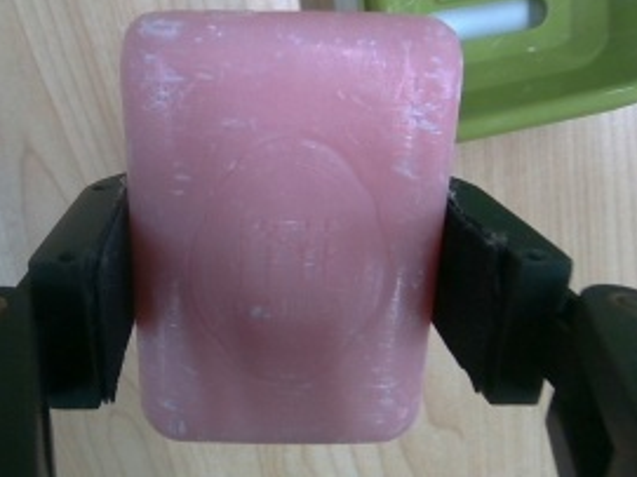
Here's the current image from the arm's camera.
the pink soap bar width estimate	4.2 cm
the pink soap bar longest visible dimension	6.0 cm
depth reading for the pink soap bar	6.2 cm
